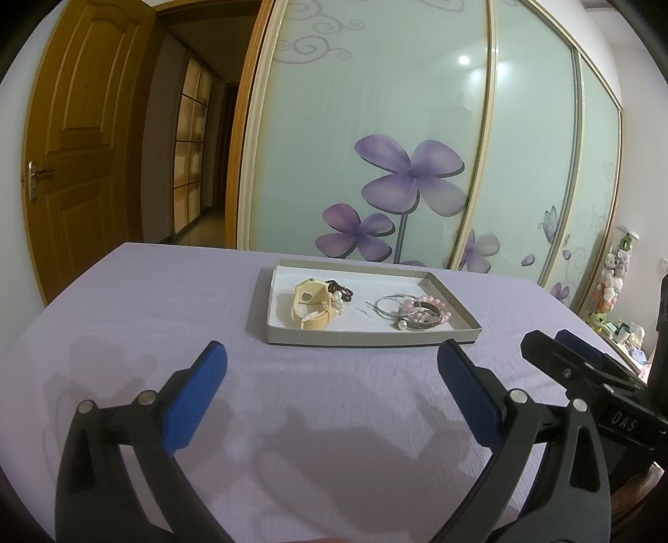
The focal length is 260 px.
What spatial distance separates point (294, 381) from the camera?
0.235 metres

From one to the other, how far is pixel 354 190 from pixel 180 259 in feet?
1.888

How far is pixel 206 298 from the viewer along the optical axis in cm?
33.1

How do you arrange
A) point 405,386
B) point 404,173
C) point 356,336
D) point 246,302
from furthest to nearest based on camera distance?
1. point 404,173
2. point 246,302
3. point 356,336
4. point 405,386

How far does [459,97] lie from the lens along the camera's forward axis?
68.1cm

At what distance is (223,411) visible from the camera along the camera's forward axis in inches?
7.27

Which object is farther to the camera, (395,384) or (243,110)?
(243,110)

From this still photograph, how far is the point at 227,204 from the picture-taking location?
74.1 cm

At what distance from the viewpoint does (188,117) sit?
2092mm

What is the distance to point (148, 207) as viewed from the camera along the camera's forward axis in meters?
1.644

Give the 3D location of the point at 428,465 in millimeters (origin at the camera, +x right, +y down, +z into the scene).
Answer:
(81, 163, 161)

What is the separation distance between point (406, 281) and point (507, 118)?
912 mm

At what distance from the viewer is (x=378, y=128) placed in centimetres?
71.9

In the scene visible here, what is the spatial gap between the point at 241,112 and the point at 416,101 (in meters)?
0.562

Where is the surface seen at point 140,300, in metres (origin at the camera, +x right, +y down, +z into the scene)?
(-0.276, 0.040, 0.290)

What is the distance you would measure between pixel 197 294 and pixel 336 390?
240 millimetres

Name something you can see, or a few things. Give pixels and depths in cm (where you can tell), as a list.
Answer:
- wooden door (70,138)
- pink bead bracelet (445,317)
- purple cloth (138,301): 28.7 cm
- dark hair tie (340,287)
- shallow grey cardboard tray (355,336): 28.3 cm
- cream strap (309,307)

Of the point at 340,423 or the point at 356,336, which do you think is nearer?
the point at 340,423
